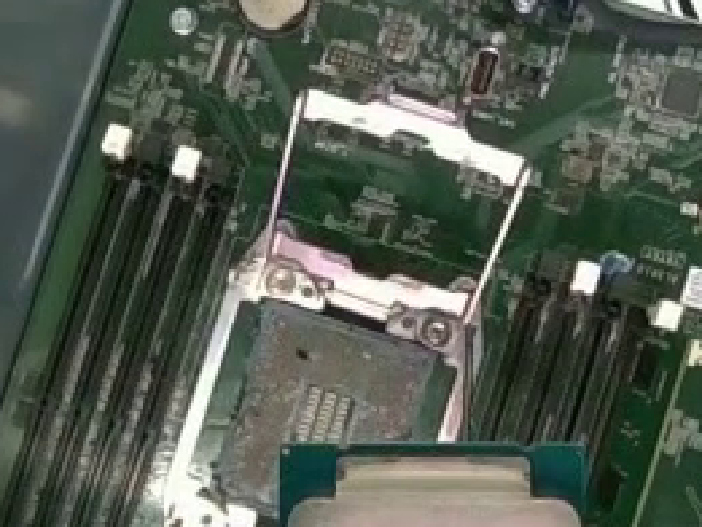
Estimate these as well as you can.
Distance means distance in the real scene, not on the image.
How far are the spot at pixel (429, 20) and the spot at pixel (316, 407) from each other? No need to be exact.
12 cm
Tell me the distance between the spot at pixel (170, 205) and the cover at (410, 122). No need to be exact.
7 cm
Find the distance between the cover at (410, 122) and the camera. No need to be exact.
31 cm
